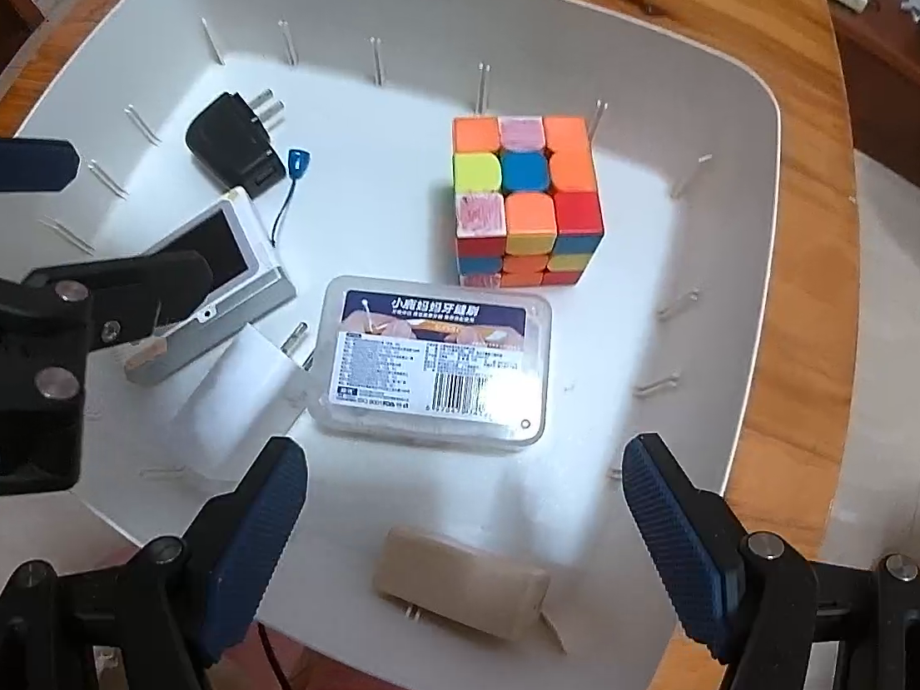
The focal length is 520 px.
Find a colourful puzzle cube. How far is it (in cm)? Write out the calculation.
Position in the image: (525, 178)
Endpoints: (455, 203), (599, 198)
Apparent size = √((599 - 455)² + (203 - 198)²) = 144 px
Physical size ≈ 5.2 cm
Depth = focal length × physical size / apparent size = 520 × 5.2 / 144 = 18.8 cm
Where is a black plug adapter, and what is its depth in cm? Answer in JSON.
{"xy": [230, 141], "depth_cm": 22.2}
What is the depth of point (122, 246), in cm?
22.6
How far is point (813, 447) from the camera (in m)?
0.203
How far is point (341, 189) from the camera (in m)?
0.237
